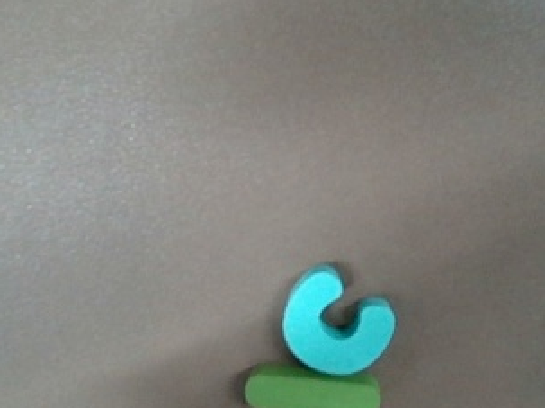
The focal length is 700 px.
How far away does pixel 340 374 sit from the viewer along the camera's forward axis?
6.36 inches

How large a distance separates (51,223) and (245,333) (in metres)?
0.052

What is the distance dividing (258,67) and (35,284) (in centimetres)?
7.4

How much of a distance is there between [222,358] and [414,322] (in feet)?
0.156

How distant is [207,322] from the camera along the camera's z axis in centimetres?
16.8

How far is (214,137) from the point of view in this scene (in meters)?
0.161

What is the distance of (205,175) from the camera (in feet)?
0.534

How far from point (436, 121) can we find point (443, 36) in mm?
18

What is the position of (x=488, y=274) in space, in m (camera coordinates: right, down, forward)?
(0.051, 0.017, 0.163)

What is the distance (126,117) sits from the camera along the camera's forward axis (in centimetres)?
16.2

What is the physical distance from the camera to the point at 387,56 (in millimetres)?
157

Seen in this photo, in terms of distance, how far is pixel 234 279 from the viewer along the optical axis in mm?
166

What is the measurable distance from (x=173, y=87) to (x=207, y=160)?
18 mm

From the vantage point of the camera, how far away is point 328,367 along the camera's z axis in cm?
16.0

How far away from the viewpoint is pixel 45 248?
0.167 m

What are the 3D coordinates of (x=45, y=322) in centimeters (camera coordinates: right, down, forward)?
(-5.5, 2.9, 17.0)

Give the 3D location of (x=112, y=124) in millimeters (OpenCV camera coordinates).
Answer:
(-36, -18, 162)

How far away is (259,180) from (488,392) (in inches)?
3.02
